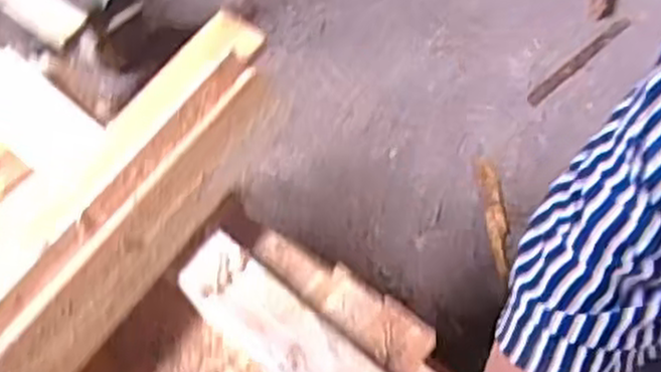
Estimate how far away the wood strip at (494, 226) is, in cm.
116.6
